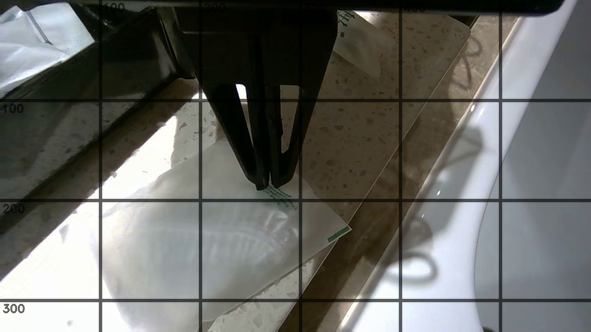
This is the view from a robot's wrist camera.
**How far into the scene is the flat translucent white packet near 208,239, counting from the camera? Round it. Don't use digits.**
five inches

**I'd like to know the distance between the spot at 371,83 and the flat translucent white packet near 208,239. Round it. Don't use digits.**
five inches

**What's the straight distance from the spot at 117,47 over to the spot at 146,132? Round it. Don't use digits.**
two inches

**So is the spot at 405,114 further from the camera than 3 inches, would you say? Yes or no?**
yes

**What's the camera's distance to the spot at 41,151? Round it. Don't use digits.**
five inches

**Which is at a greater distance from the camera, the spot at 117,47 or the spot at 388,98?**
the spot at 388,98

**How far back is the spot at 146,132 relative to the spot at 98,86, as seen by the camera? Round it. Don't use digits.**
one inch

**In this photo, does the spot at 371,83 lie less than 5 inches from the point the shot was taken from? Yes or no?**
no

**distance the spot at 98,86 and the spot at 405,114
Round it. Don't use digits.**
six inches

